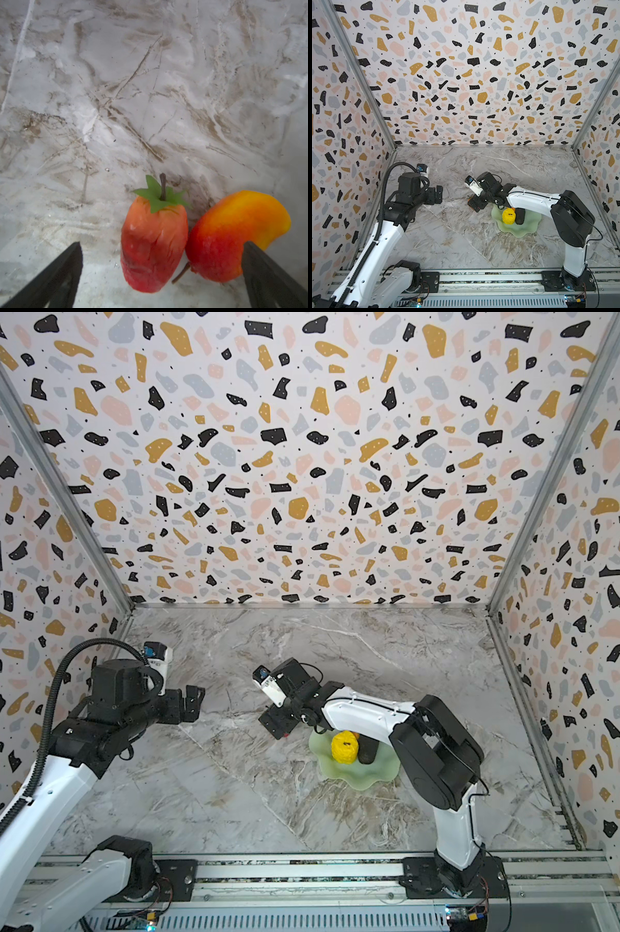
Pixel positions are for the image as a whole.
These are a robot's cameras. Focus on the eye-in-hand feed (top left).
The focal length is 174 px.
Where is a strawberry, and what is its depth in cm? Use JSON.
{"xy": [154, 240], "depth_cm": 11.3}
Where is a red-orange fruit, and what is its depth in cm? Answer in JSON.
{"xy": [234, 229], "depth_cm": 12.1}
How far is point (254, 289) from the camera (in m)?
0.08
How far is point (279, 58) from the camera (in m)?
0.20
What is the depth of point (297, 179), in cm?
17.0
